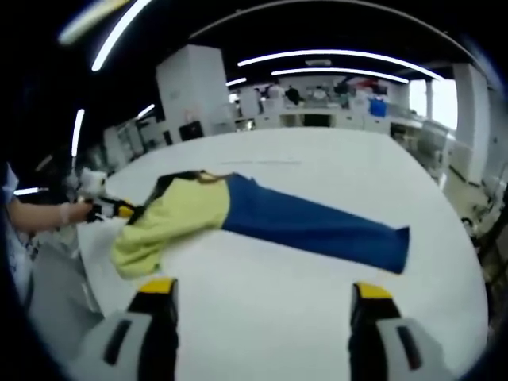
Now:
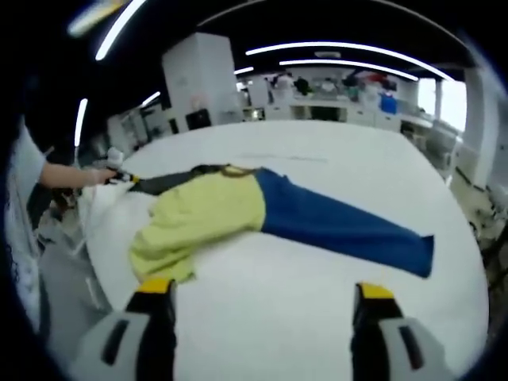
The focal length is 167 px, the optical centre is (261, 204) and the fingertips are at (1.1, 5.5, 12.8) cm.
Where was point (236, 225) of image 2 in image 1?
[200, 224]
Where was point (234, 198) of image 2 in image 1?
[204, 201]
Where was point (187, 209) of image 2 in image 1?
[161, 212]
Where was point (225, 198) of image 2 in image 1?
[195, 202]
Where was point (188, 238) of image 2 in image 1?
[156, 235]
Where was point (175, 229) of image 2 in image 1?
[148, 229]
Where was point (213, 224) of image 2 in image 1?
[180, 223]
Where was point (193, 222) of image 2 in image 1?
[164, 223]
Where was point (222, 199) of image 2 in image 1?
[193, 203]
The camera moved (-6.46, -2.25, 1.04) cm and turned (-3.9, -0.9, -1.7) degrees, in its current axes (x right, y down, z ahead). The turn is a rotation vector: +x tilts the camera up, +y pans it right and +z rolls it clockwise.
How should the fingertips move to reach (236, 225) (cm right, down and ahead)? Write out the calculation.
Same point in image 1: (200, 224)
Lens distortion: too large to triangulate
Estimated depth ≈ 27.7 cm
Right of the camera ≈ -4.3 cm
Down from the camera ≈ 3.4 cm
Offset = (right, down, depth) − fingertips = (-4.3, 3.4, 27.7) − (1.1, 5.5, 12.8) = (-5.4, -2.1, 14.9) cm
Would the fingertips close on that exact spot? no
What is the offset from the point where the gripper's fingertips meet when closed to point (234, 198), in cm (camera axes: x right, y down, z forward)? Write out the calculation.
Same point in image 1: (204, 201)
Lens distortion: too large to triangulate
Estimated depth ≈ 35.7 cm
Right of the camera ≈ -5.8 cm
Down from the camera ≈ -1.5 cm
Offset = (right, down, depth) − fingertips = (-5.8, -1.5, 35.7) − (1.1, 5.5, 12.8) = (-6.9, -7.0, 22.9) cm
Would the fingertips close on that exact spot? no
